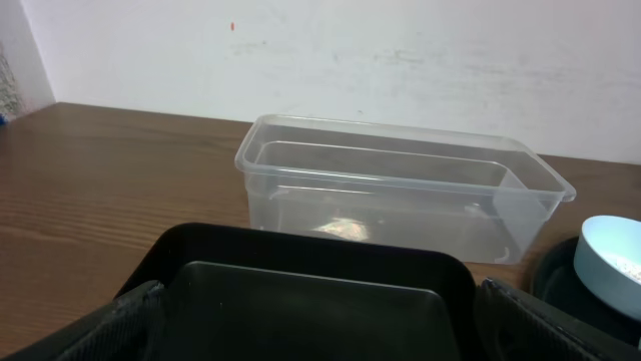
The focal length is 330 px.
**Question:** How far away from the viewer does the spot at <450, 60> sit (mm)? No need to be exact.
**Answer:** 538 mm

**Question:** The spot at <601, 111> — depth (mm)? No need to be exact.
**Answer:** 559 mm

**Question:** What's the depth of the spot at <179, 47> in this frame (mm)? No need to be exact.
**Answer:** 559 mm

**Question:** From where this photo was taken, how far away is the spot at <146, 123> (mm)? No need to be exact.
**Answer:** 579 mm

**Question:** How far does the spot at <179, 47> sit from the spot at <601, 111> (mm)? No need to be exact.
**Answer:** 740 mm

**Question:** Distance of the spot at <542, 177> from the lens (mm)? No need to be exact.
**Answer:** 332 mm

